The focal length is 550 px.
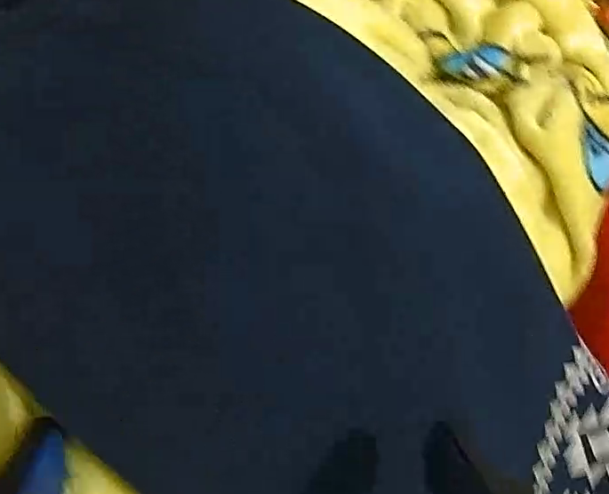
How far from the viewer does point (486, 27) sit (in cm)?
23.2

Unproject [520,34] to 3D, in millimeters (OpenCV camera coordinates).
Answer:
(104, -102, 233)

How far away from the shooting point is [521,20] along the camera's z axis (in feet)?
0.77

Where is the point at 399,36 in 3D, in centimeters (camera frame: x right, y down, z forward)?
(4.1, -8.8, 21.5)

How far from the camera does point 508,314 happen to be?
0.532ft

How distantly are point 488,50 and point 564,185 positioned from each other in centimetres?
6.9

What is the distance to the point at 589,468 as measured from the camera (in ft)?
0.57

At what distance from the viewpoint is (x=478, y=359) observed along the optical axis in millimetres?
150

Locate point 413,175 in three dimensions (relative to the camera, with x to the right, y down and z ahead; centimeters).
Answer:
(2.9, -1.9, 14.3)

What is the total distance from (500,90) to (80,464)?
0.21 meters

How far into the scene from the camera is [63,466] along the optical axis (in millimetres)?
89

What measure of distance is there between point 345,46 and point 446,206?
0.05 m

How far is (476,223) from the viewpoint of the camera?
15.5cm

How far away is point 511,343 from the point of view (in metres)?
0.16

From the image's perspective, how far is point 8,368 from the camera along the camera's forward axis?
9.3 centimetres
